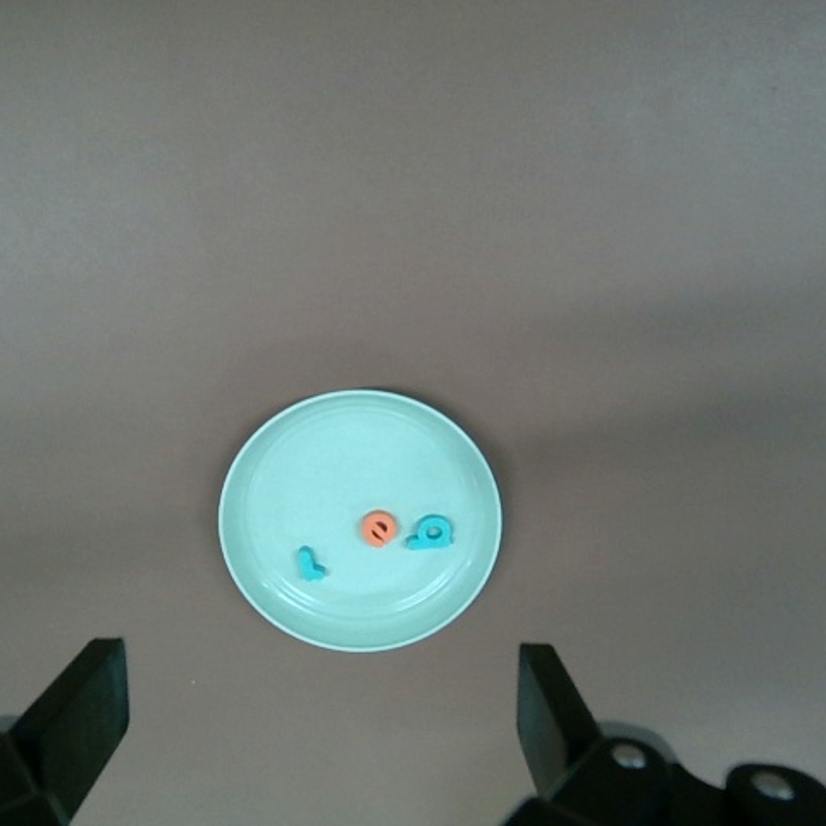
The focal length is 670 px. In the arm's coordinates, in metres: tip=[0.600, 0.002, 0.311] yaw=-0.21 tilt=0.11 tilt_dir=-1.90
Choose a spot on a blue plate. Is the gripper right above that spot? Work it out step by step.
Blue plate: pixel (339, 456)
Going straight down, the gripper lands at: (357, 405)
Gap right in the picture ≈ -0.013 m
Gap up in the picture ≈ -0.040 m
Picture right, in the arm's axes = (cos(yaw), sin(yaw)) = (cos(-0.21), sin(-0.21)) = (0.978, -0.208)
Picture up, in the arm's axes = (-sin(yaw), cos(yaw)) = (0.208, 0.978)
Move = gap right * picture right + gap up * picture up = -0.013 * (0.978, -0.208) + (-0.040) * (0.208, 0.978) = (-0.021, -0.036) m
Goal = tip + move = (0.600, 0.002) + (-0.021, -0.036) = (0.579, -0.034) m
Distance to move = sqrt((-0.021)^2 + (-0.036)^2) = 0.042 m
Lined up (within 0.02 m)? 0.042 >= 0.02, so no
